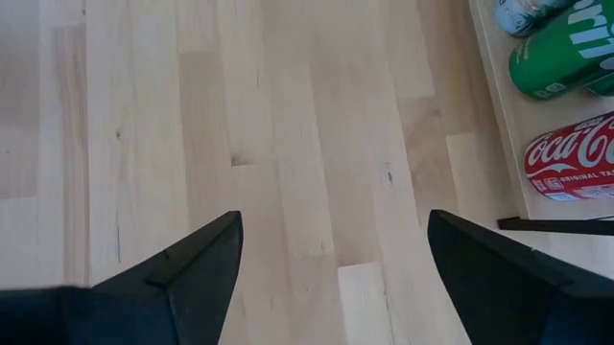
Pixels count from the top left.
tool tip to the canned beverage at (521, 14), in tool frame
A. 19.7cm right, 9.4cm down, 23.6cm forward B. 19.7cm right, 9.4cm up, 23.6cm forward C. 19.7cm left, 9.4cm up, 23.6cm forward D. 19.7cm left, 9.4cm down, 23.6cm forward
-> B
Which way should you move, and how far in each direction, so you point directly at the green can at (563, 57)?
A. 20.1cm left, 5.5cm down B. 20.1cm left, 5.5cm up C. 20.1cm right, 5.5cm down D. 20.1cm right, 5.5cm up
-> D
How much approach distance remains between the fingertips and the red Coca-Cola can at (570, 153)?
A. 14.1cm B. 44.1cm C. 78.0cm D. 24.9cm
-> A
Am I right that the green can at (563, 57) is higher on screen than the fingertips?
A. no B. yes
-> B
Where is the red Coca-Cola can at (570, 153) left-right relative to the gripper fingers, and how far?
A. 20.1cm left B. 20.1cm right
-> B
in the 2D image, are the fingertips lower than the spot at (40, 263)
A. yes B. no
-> B
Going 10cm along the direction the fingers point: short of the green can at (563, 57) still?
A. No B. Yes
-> B
